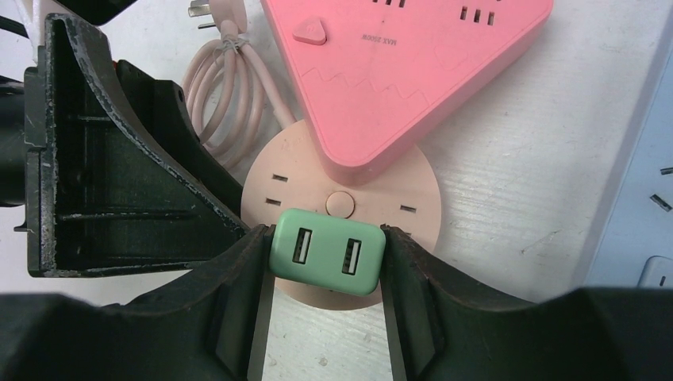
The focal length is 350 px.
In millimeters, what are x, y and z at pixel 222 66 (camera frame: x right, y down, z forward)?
(-80, -89, 247)

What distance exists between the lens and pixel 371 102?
0.148 metres

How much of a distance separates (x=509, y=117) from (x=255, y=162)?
14.0 centimetres

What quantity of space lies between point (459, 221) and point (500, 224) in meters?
0.020

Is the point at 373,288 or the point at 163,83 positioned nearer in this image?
the point at 373,288

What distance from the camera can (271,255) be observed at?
0.402ft

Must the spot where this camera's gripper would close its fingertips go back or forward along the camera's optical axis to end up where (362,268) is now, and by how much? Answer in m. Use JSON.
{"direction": "back", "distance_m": 0.029}

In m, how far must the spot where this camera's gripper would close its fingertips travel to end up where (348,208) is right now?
0.023

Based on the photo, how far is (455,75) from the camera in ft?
0.477

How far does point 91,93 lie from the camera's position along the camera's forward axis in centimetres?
14.3

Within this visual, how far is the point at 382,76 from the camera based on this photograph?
149mm

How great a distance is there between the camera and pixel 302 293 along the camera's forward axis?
0.586ft

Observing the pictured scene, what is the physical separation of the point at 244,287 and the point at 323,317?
13.4 centimetres

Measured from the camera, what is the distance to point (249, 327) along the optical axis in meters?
0.097

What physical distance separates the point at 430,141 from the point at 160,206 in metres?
0.147

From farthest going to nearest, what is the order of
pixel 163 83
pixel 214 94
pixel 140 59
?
pixel 140 59 > pixel 214 94 > pixel 163 83

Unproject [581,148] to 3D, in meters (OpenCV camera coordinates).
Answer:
(0.124, -0.021, 0.170)

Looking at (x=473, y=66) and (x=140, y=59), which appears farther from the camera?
(x=140, y=59)

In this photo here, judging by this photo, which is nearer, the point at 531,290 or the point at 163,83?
the point at 531,290

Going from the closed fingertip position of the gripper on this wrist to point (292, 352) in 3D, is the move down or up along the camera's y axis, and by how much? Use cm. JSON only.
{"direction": "down", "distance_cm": 8.6}

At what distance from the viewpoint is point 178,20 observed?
0.316m

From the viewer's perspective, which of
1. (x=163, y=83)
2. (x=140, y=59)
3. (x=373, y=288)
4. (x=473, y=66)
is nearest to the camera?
(x=373, y=288)

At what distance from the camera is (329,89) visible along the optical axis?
0.151m

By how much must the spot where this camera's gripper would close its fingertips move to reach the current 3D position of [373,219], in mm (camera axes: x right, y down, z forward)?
(22, -4, 17)

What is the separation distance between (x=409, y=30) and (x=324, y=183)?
0.080m

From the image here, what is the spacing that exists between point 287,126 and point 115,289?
0.770 ft

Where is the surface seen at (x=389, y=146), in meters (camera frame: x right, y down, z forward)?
(0.023, -0.018, 0.146)
